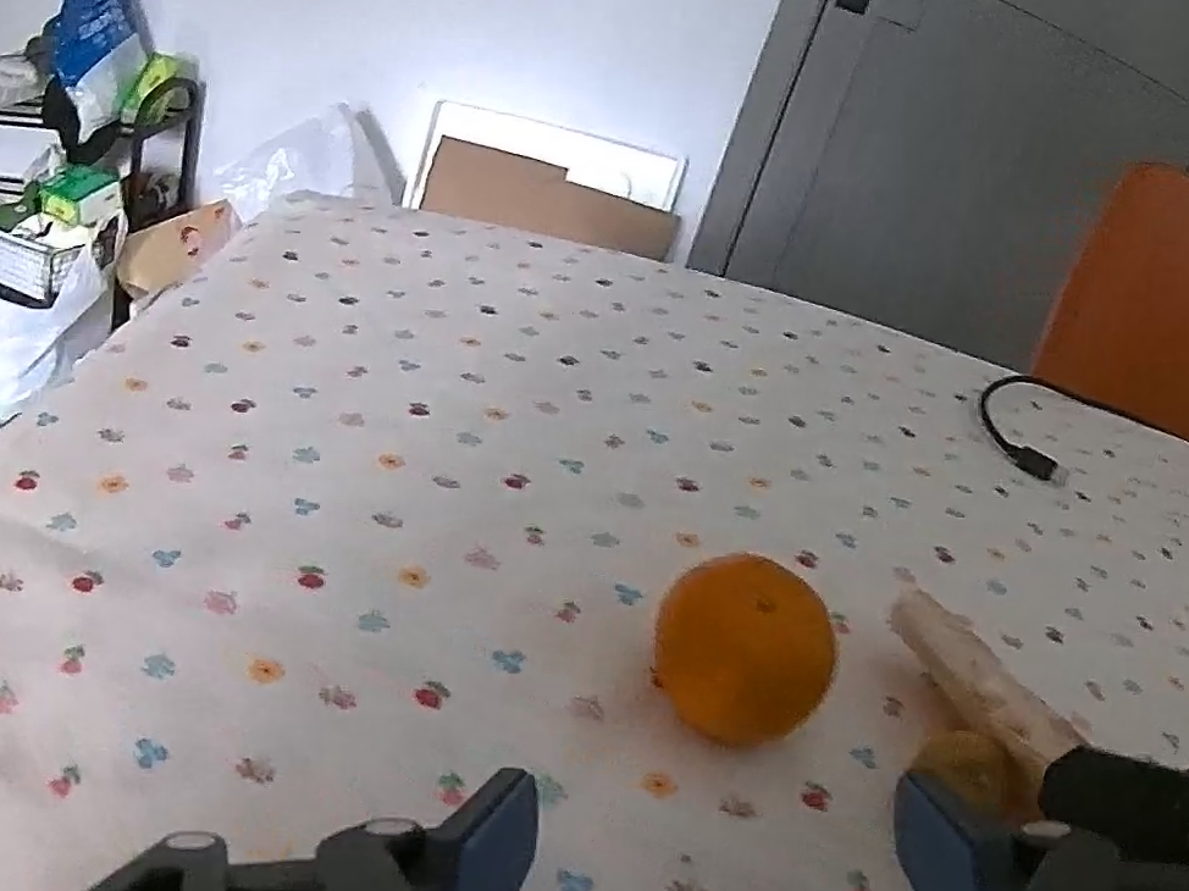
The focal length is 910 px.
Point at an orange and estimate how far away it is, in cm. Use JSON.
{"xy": [746, 651], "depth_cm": 19.5}
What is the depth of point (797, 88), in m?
1.428
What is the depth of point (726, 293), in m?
0.438
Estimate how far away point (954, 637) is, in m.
0.235
